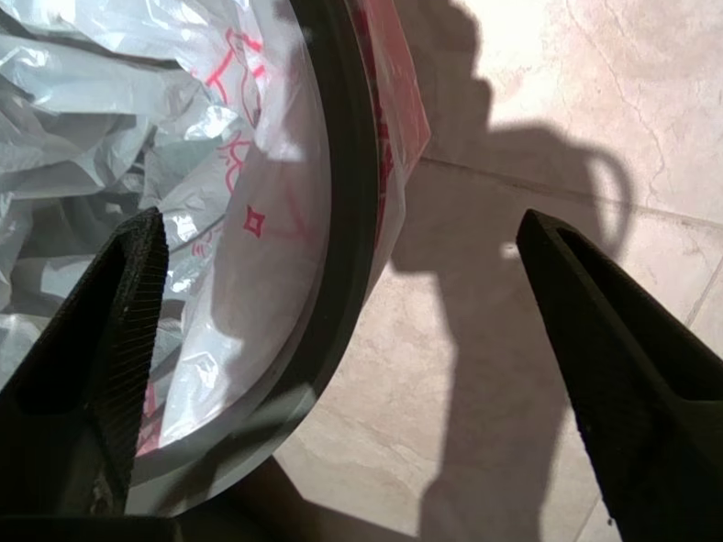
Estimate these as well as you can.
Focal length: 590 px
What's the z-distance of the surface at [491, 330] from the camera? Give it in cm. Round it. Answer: Roughly 48 cm from the viewpoint.
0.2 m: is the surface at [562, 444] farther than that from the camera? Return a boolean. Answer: true
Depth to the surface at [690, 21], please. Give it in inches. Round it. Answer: Somewhere near 15 in.
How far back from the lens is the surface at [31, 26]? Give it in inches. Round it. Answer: About 9 in.
